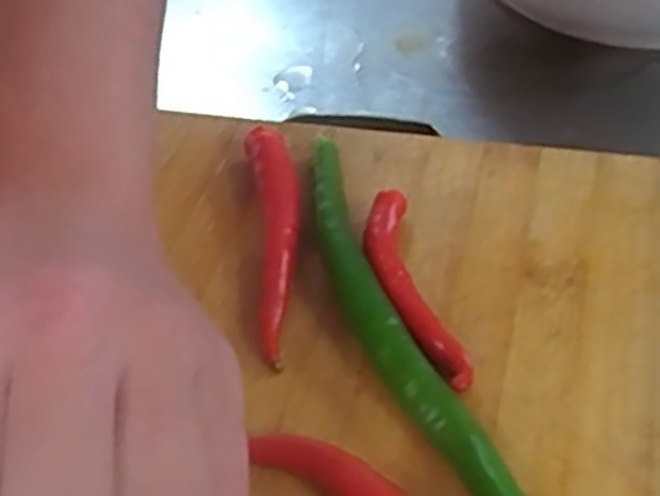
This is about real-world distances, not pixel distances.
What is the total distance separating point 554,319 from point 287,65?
200 millimetres

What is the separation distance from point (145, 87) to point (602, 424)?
166 mm

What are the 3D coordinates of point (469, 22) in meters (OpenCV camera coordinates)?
(0.068, -0.109, 0.397)

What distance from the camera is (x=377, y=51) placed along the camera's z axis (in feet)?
1.260

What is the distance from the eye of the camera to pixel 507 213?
0.871 feet

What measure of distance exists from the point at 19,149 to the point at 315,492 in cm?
12.6

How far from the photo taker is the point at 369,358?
22.8 cm

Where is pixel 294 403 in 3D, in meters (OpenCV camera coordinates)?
(-0.010, 0.043, 0.227)

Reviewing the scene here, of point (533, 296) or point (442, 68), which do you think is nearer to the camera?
point (533, 296)

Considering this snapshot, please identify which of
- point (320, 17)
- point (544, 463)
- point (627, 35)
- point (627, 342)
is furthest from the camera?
point (320, 17)

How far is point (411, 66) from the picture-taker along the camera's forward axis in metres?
0.374

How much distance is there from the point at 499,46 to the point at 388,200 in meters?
0.163

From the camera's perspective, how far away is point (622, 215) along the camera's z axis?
0.260 m

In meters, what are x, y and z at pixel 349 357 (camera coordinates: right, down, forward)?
(0.006, 0.031, 0.232)

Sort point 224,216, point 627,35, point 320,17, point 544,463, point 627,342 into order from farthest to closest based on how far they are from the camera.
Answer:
point 320,17 > point 627,35 > point 224,216 > point 627,342 > point 544,463

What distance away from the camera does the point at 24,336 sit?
157 millimetres

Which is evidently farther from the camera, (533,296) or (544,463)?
(533,296)

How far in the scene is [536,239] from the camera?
0.256 meters

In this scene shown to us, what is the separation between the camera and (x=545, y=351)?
22.8cm

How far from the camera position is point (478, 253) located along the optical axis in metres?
0.255

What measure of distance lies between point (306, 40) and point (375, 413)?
22.6 cm

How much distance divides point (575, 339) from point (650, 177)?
0.074m
